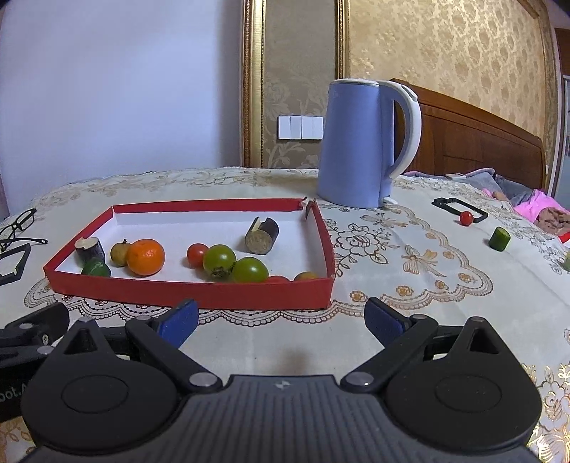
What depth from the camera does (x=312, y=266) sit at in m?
0.286

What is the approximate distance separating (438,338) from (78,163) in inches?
47.36

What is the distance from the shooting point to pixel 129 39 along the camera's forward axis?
2.242ft

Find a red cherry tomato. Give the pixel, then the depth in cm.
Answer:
[466, 218], 39.4 cm

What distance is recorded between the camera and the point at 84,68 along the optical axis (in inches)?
26.50

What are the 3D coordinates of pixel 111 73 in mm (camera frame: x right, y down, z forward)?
(-652, -628, 726)

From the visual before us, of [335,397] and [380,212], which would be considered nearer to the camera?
[335,397]

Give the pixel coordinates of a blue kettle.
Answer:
(356, 142)

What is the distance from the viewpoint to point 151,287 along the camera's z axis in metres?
0.209

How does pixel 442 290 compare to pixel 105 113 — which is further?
pixel 105 113

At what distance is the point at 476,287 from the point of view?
0.245m

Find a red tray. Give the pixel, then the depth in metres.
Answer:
[192, 290], 0.212 metres

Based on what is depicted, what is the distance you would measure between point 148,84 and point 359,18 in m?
0.898

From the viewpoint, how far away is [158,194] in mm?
502

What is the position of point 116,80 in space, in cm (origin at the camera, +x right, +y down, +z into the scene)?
(-62.8, -60.1, 74.5)

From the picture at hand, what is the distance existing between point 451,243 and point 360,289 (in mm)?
199

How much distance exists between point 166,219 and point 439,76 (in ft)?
4.566

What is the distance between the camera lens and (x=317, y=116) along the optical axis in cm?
91.6

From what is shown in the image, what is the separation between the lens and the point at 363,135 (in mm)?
407

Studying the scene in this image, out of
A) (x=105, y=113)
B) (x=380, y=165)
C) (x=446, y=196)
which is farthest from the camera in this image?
(x=105, y=113)
